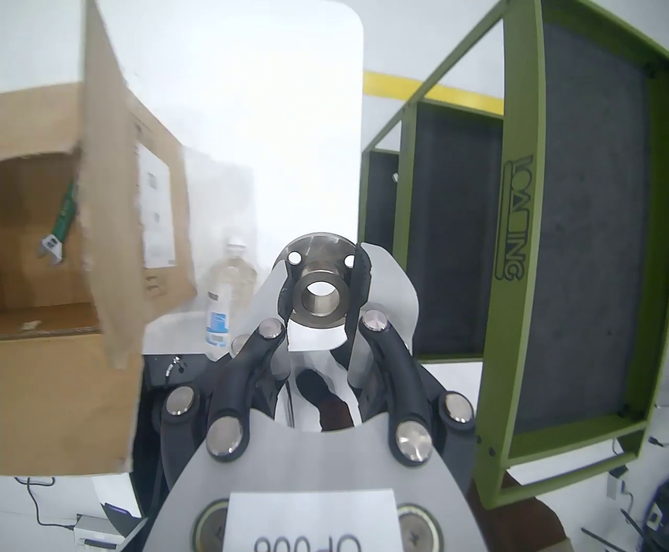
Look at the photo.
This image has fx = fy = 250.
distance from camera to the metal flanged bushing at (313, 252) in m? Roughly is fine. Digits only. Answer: 0.13
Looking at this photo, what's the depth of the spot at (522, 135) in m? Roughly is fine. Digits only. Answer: 0.29
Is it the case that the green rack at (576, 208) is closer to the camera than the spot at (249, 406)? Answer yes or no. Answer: No.
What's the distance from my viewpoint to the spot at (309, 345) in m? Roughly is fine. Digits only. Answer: 0.44
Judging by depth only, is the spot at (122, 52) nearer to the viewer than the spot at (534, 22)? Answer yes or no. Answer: No.
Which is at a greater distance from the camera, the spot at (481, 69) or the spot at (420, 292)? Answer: spot at (481, 69)
